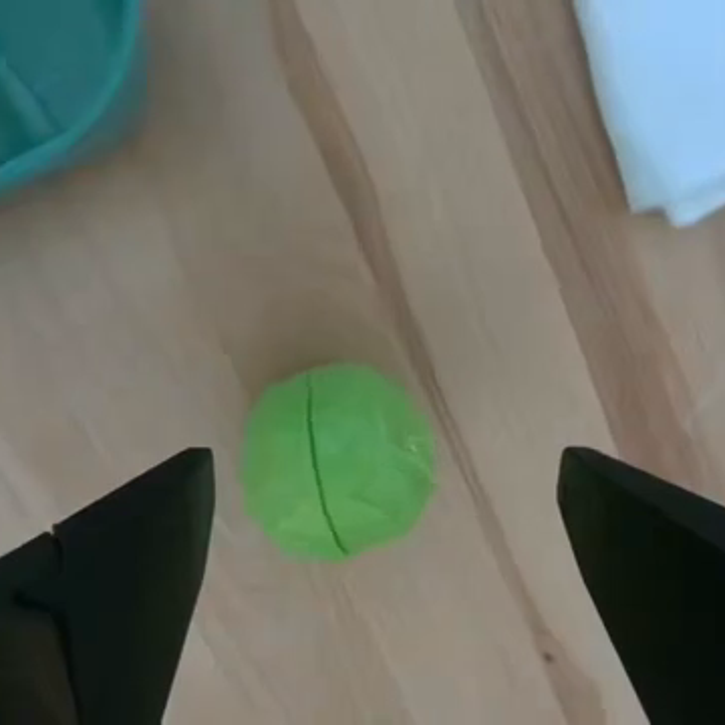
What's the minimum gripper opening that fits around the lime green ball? About 4.8 centimeters, judging by the image.
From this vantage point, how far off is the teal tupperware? I'd estimate 16.4 centimeters.
